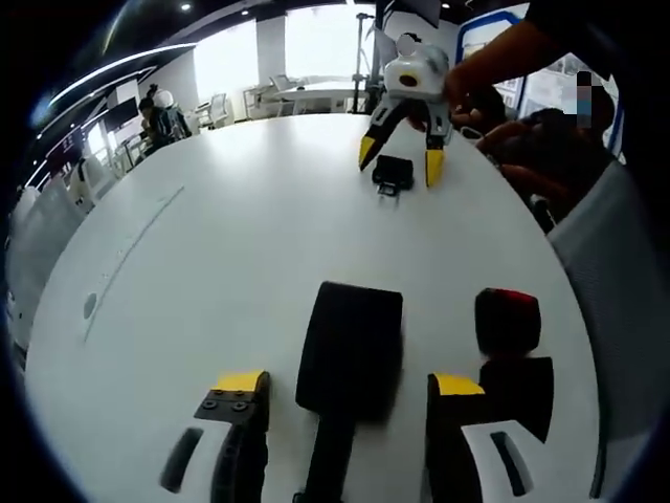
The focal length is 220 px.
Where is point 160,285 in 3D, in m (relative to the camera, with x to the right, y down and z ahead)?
(-0.178, 0.018, 0.159)

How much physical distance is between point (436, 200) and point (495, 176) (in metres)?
0.20

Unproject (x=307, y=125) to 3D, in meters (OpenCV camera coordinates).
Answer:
(-0.093, -0.349, 0.460)

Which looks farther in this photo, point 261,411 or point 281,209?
point 281,209

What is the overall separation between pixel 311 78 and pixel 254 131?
149.15 inches

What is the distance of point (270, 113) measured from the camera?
10.358 feet

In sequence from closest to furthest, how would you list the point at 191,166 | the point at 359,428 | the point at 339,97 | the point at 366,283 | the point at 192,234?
the point at 359,428 → the point at 366,283 → the point at 192,234 → the point at 191,166 → the point at 339,97

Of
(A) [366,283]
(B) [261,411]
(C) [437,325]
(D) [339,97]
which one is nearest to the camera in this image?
(B) [261,411]

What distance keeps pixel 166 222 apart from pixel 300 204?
18.9cm

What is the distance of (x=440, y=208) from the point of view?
0.760ft

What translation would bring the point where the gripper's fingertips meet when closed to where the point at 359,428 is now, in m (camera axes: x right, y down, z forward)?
(0.005, 0.034, -0.013)

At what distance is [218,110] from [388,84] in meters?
3.96

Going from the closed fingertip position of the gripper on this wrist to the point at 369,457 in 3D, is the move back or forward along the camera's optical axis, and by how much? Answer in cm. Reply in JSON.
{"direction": "back", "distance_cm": 2.5}

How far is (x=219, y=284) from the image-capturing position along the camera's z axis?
16.3cm

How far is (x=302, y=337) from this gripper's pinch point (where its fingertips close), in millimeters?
41

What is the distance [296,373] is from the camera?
12.3 centimetres

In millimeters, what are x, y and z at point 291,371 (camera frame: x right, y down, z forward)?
(-33, 65, 124)

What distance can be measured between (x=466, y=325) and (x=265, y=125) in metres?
0.65

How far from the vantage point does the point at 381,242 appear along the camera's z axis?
19.4cm

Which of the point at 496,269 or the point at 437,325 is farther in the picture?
the point at 496,269

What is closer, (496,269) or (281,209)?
(496,269)

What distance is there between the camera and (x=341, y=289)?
126 mm

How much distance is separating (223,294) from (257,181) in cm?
17.8

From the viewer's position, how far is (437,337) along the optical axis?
138mm

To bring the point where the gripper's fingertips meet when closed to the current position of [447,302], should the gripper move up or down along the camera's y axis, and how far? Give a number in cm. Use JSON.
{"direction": "up", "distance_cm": 3.1}

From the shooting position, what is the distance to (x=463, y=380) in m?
0.09

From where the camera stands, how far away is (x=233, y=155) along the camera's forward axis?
34.7 centimetres
